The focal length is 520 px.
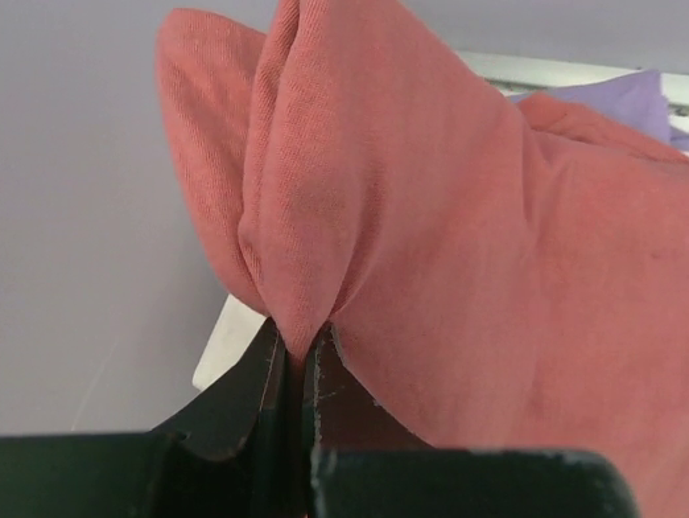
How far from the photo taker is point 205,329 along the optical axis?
403mm

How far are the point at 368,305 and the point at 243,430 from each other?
0.241ft

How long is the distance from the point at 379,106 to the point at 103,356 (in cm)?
27.3

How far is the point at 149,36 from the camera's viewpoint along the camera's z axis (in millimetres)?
285

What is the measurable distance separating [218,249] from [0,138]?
0.591ft

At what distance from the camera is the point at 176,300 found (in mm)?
367

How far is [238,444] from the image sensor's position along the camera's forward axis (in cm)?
6.4

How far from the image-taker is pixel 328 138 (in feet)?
0.382

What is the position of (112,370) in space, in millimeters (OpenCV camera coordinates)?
(-153, 74, 336)

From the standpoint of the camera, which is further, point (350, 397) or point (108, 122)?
point (108, 122)

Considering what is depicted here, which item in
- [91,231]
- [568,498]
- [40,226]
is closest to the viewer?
[568,498]

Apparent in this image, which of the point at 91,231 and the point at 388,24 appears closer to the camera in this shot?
the point at 388,24

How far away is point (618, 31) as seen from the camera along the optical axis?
0.326m

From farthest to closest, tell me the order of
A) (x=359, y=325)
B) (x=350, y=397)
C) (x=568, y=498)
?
(x=359, y=325) → (x=350, y=397) → (x=568, y=498)

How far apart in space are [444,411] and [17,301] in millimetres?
230

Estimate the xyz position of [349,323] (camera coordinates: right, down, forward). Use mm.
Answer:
(1, 17, 139)

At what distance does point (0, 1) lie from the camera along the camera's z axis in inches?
8.54

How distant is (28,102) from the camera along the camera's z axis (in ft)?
0.786

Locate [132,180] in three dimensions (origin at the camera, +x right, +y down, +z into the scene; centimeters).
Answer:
(-12.8, -4.8, 30.6)

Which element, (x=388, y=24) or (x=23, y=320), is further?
(x=23, y=320)

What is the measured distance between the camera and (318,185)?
0.115 metres

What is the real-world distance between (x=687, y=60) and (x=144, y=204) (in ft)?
1.175
